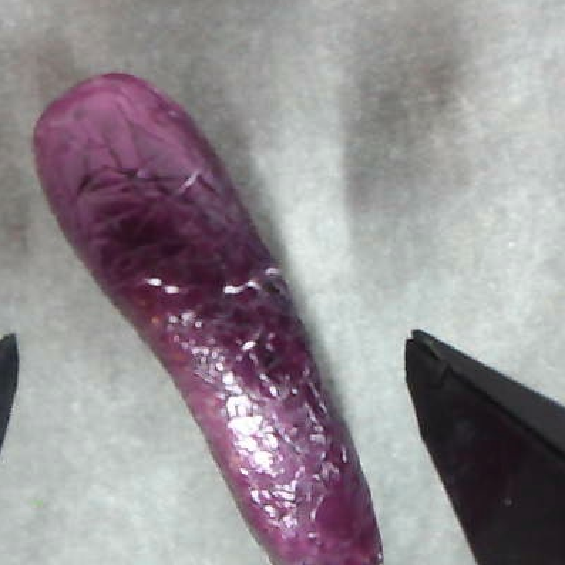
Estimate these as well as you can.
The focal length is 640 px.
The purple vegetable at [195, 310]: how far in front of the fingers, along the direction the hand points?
10 mm
